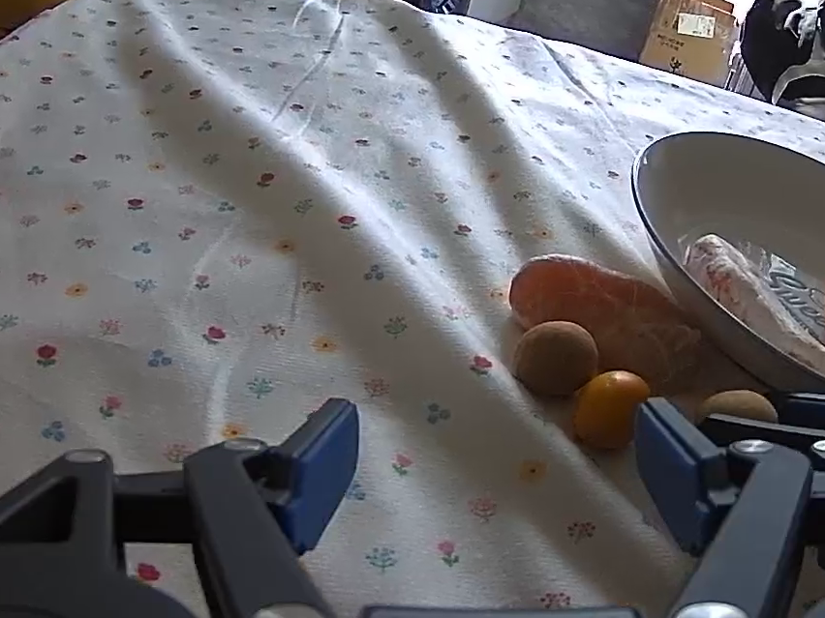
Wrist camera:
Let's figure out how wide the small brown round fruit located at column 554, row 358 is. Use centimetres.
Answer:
Looks like 2.9 cm.
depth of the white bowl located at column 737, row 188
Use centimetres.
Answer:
36.4 cm from the camera.
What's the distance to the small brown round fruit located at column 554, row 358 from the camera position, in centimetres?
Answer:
The small brown round fruit located at column 554, row 358 sits about 23.2 cm away.
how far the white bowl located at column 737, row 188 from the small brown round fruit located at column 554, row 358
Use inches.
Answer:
Best guess: 7.2 in.
